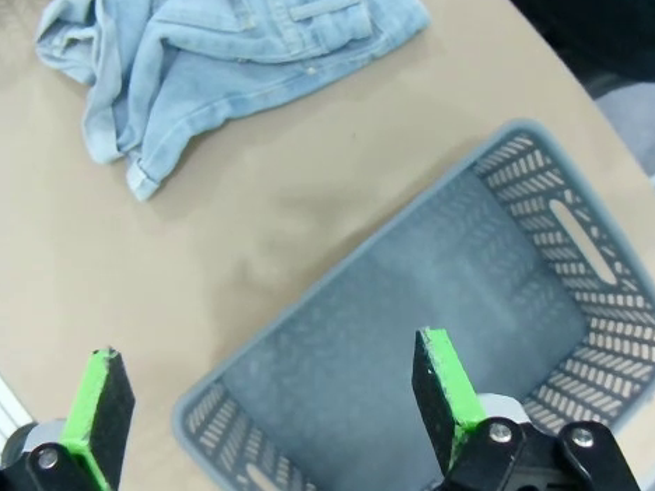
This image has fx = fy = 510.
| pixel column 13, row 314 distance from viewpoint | 15.9 inches |
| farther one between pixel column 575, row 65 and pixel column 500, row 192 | pixel column 575, row 65 |
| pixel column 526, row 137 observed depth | 12.3 inches |
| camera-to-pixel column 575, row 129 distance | 16.9 inches |
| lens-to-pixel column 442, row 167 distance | 16.6 inches |
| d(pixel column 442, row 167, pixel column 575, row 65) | 12.3 inches |
